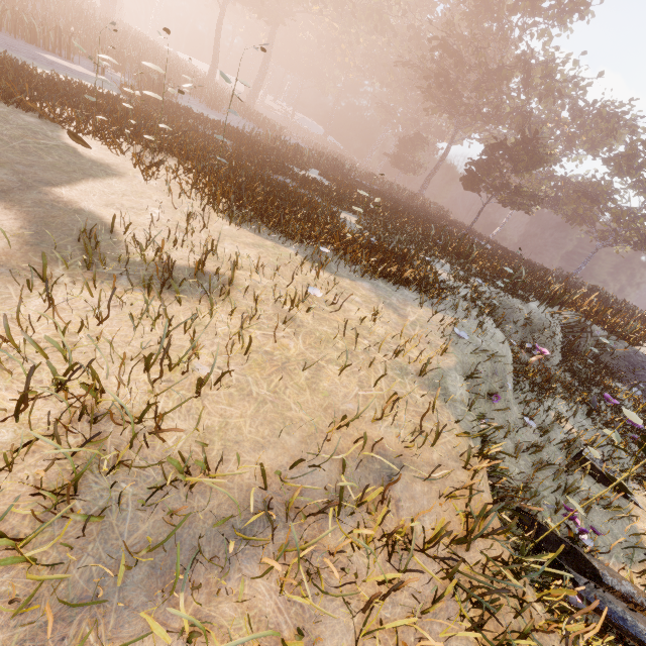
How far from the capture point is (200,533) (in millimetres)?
2031

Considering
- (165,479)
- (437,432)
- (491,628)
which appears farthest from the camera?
(437,432)

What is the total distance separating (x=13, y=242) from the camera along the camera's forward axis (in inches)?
144

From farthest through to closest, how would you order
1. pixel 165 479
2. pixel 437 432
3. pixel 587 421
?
pixel 587 421 > pixel 437 432 > pixel 165 479

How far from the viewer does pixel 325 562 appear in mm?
2184

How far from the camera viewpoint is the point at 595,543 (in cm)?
434

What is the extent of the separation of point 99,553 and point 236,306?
2.73m

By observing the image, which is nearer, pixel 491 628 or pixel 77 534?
pixel 77 534

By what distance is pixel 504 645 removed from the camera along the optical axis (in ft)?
7.27

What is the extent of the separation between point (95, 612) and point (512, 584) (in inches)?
103

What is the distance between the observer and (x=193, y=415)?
259 centimetres

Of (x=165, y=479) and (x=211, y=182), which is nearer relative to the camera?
(x=165, y=479)

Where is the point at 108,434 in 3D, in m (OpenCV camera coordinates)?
(-1.48, 0.77, 2.23)

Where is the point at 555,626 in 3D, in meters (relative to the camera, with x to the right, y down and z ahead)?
(1.74, 2.27, 2.41)

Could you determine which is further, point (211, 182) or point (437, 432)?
point (211, 182)

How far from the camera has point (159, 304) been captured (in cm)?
365

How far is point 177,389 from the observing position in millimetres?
2738

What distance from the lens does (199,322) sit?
3607mm

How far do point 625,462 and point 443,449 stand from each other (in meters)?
6.32

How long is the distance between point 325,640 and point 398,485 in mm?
1203

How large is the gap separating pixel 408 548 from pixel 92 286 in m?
3.92

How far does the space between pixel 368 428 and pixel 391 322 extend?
231cm

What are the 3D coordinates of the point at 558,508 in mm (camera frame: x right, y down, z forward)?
(3389, 2663, 4645)
